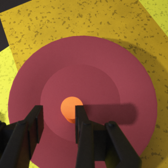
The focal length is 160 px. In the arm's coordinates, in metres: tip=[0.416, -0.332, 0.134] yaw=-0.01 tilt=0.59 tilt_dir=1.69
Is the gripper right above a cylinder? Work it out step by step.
Cylinder: pixel (70, 108)
Going straight down, the gripper lands at: (70, 128)
Error right in the picture ≈ 0.003 m
Error up in the picture ≈ 0.021 m
Picture right, in the arm's axes = (cos(yaw), sin(yaw)) = (cos(-0.01), sin(-0.01)) = (1.000, -0.010)
Picture up, in the arm's axes = (-sin(yaw), cos(yaw)) = (0.010, 1.000)
Move = error right × picture right + error up × picture up = 0.003 × (1.000, -0.010) + 0.021 × (0.010, 1.000) = (0.003, 0.021) m
Goal = tip + move = (0.416, -0.332) + (0.003, 0.021) = (0.419, -0.311) m
Distance to move = √(0.003² + 0.021²) = 0.021 m
Lined up (within 0.02 m)? 0.021 ≥ 0.02, so no
